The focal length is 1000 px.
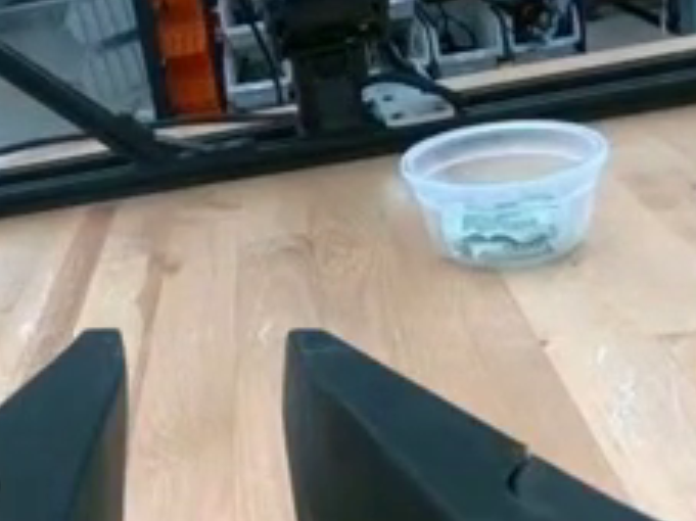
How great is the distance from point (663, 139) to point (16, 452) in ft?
2.243

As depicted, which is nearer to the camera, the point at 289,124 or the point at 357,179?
the point at 357,179

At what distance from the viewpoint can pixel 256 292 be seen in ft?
1.876

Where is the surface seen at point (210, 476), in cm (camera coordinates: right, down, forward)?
(-5.9, 8.9, 41.6)

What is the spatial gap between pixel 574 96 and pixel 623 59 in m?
0.102

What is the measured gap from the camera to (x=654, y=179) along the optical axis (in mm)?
652

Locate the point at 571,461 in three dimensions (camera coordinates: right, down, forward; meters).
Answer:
(0.079, 0.074, 0.407)

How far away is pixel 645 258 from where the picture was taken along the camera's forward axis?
21.81 inches

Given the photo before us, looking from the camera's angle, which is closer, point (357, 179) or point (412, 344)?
point (412, 344)

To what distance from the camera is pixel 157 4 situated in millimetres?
2385

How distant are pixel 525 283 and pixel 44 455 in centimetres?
48.3

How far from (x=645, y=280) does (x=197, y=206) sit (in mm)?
308

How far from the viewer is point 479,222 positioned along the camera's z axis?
1.839 ft

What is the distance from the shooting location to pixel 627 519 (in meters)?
0.073

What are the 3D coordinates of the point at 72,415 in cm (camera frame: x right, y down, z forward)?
(-2.3, 1.3, 8.0)

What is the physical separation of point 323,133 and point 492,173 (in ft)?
0.593

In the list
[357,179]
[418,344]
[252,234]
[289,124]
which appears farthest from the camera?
[289,124]

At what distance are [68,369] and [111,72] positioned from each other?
2.540 metres

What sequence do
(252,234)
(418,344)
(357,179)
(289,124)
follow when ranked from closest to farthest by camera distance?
1. (418,344)
2. (252,234)
3. (357,179)
4. (289,124)

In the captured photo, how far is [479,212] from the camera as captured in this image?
55.8cm

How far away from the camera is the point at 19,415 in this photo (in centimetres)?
7.9

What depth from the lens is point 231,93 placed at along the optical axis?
2.334m
